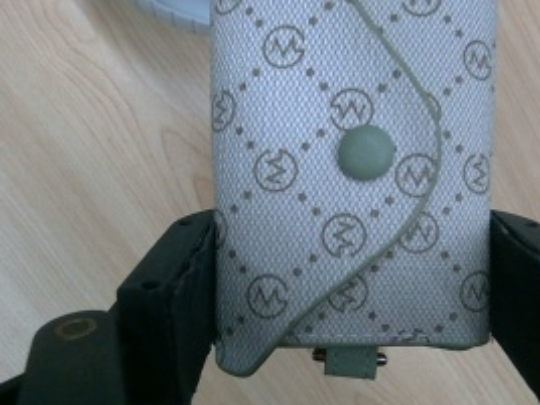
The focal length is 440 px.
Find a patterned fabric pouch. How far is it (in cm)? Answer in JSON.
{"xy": [353, 142], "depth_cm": 8.3}
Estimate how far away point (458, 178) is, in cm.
8.6
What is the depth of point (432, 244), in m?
0.09
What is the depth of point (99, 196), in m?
0.21
